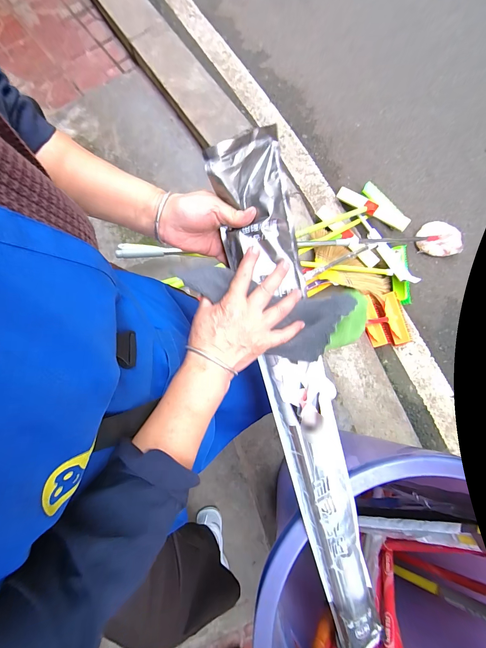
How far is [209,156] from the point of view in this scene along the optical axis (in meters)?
0.30

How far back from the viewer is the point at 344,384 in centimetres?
114.5

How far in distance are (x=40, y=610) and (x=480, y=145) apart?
87.63 inches

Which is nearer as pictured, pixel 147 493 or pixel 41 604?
pixel 41 604

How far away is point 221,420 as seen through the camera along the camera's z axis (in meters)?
0.52

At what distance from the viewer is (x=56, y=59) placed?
6.316 feet

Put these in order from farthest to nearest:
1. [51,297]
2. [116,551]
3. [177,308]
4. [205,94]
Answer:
1. [205,94]
2. [177,308]
3. [116,551]
4. [51,297]

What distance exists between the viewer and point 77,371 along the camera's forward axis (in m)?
0.17

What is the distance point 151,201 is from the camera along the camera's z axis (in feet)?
1.05

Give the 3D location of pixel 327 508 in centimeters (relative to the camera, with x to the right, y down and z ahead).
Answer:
(12.7, 27.7, 39.6)

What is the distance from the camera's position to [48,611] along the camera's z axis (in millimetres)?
172

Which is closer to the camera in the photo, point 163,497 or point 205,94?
point 163,497

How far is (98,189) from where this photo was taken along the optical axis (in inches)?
12.27

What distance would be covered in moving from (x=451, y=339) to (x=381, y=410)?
525 mm

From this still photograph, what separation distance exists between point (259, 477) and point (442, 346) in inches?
39.98

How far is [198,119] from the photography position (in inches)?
63.25

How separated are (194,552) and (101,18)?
2.77 metres

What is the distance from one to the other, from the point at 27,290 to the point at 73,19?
273.0 cm

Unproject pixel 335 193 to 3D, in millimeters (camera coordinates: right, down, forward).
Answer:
(498, -689, 1495)

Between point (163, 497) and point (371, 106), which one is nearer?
point (163, 497)

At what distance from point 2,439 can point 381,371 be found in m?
1.26

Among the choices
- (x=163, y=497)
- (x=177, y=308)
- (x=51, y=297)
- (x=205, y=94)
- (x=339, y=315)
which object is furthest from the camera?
(x=205, y=94)

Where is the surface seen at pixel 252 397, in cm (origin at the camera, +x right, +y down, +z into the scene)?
(2.0, 14.6, 53.2)
